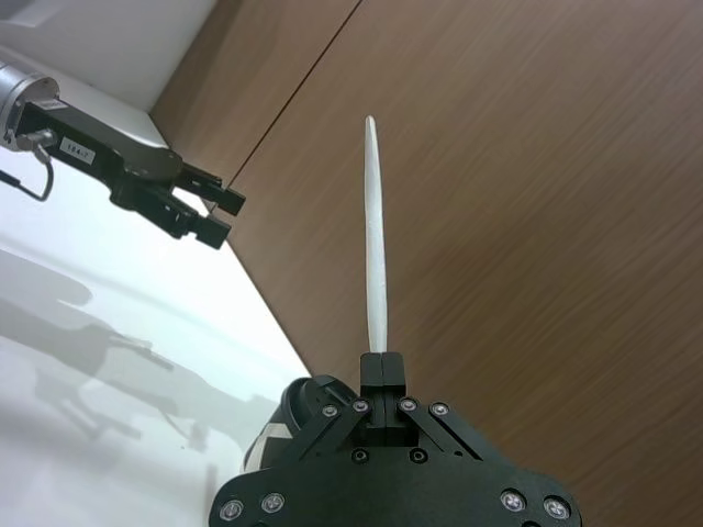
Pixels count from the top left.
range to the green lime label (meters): not in frame
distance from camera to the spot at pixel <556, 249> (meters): 0.443
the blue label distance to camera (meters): blue label not visible
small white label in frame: true
